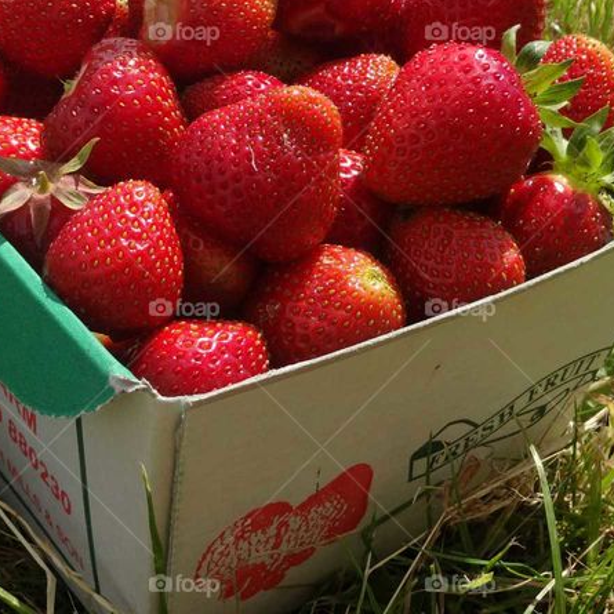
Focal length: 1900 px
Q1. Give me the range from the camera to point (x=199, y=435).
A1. 37.1 cm

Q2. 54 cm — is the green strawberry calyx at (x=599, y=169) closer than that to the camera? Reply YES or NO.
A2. YES

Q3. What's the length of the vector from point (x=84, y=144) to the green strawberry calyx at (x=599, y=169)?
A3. 11.5 cm

